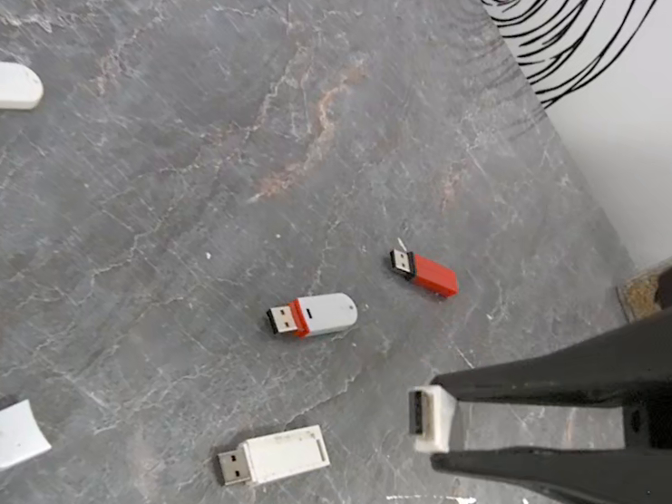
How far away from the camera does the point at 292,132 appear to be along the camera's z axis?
0.367 m

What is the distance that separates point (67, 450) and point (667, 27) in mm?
648

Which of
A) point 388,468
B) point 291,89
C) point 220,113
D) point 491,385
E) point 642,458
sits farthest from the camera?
point 291,89

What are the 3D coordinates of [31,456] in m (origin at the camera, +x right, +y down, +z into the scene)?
(-0.100, 0.063, 0.190)

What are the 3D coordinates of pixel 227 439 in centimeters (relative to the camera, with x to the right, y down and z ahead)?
(-4.5, 7.4, 24.5)

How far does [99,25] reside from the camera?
308mm

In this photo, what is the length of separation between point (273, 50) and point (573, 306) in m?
0.302

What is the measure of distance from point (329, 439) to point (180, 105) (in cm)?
17.2

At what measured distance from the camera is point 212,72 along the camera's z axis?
1.136 feet

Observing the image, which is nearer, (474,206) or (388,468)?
(388,468)

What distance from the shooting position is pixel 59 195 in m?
0.250

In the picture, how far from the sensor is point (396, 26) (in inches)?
20.31

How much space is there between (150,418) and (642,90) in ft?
1.995

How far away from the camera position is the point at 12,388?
202 mm

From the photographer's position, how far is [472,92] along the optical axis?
0.553 meters

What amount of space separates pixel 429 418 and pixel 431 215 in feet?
0.867

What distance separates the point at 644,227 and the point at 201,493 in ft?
1.983

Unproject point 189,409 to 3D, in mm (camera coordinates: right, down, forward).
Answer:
(-60, 61, 241)

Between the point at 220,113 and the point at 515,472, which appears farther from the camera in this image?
the point at 220,113

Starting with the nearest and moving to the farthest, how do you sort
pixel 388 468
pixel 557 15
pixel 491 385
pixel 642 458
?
pixel 642 458 → pixel 491 385 → pixel 388 468 → pixel 557 15

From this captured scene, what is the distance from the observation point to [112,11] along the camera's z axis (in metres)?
0.319

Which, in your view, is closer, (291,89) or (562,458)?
(562,458)

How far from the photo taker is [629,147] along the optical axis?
26.41 inches
